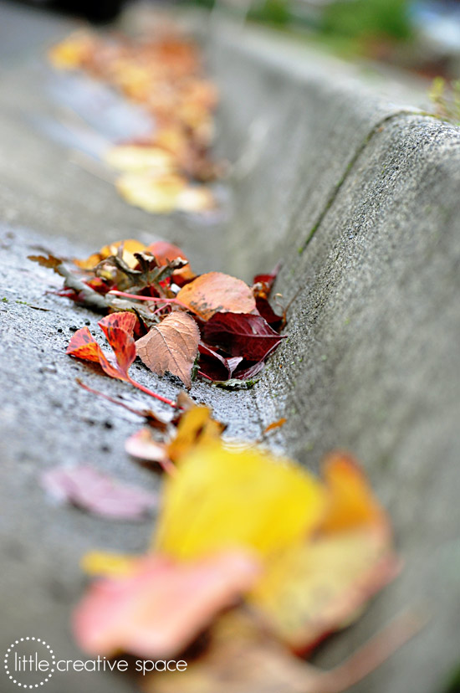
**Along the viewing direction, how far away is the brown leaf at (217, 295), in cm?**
approx. 66.1 cm

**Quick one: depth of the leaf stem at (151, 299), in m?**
approx. 0.659 m

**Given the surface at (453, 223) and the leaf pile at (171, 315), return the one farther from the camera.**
the leaf pile at (171, 315)

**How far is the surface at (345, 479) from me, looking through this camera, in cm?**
approx. 44.4 cm

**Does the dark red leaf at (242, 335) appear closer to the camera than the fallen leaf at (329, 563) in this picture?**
no

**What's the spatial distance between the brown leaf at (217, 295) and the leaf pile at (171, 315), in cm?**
approx. 4.0 cm

